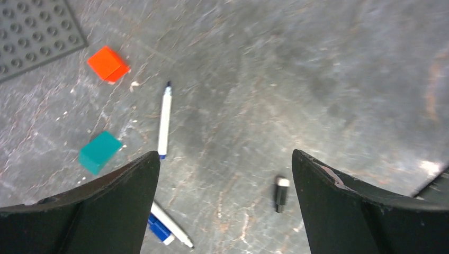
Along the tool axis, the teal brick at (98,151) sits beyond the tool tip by 6 cm.
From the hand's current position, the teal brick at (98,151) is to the left.
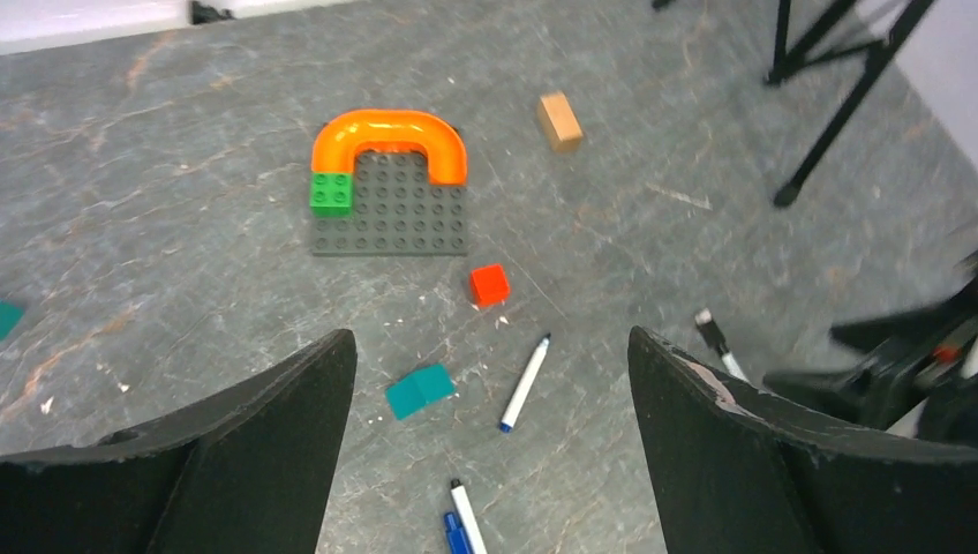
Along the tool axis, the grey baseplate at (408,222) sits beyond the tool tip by 23 cm.
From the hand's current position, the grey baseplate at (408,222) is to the left.
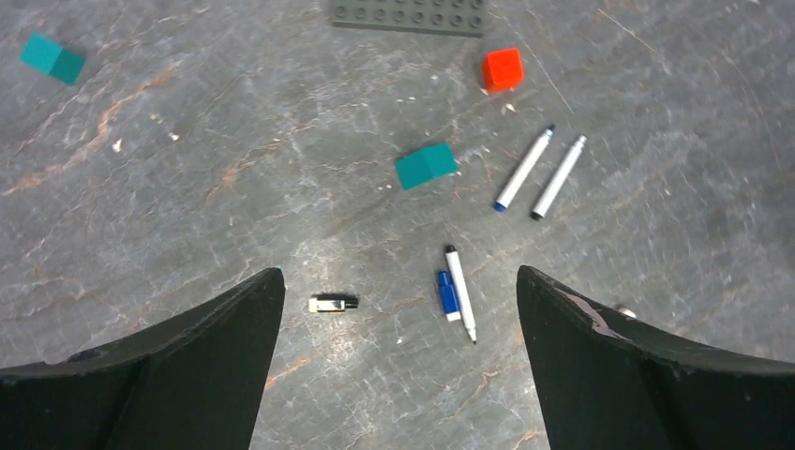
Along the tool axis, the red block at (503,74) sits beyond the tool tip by 22 cm.
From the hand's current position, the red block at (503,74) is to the right.
